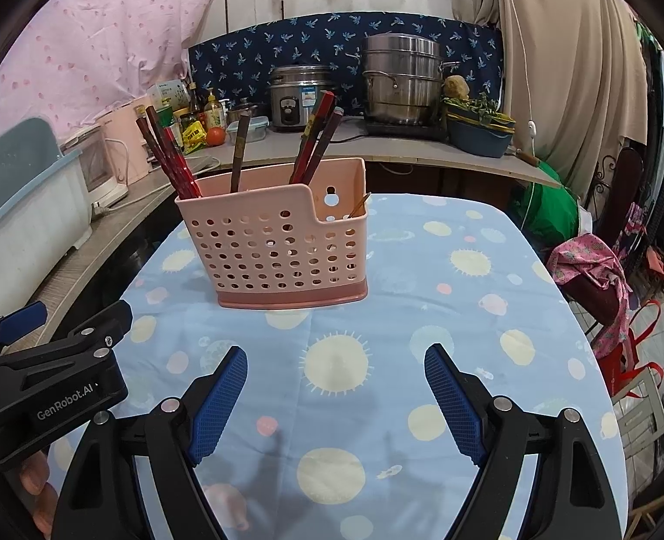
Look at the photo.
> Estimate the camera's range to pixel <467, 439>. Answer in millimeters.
66 mm
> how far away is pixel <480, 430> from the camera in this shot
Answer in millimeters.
62 mm
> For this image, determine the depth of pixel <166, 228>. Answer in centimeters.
65.1 cm
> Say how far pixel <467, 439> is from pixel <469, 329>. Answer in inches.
8.6 in
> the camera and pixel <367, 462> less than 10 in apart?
Yes
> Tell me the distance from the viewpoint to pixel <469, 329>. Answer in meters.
0.258 m
